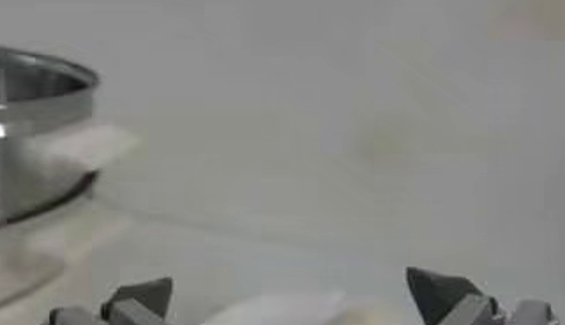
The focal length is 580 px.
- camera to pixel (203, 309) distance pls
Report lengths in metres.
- 0.570 metres
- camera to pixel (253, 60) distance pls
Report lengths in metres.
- 0.666 metres
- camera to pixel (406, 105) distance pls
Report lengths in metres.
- 0.662 metres
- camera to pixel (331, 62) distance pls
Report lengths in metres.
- 0.659 metres
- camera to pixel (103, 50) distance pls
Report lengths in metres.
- 0.678 metres
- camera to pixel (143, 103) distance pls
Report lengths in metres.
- 0.687 metres
